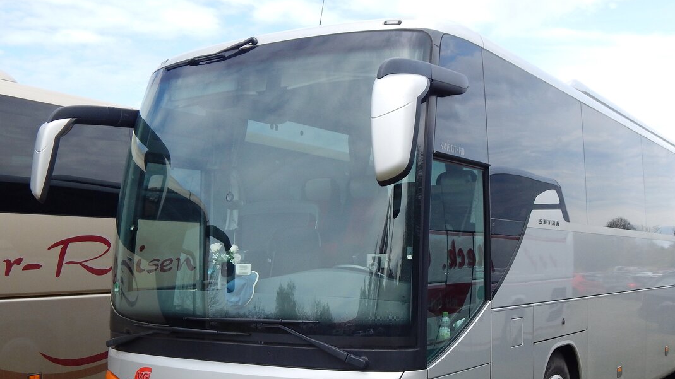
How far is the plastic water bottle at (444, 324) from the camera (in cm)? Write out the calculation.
Opposite edges: (445, 311), (442, 341)
Actual size: about 18.5 cm
Size in the image = sqrt((445 - 442)^2 + (341 - 311)^2) = 30 px
Focal length: about 740 px
Distance from the camera = focal length * actual size / size in the image = 740 * 18.5 / 30 = 456.3 cm
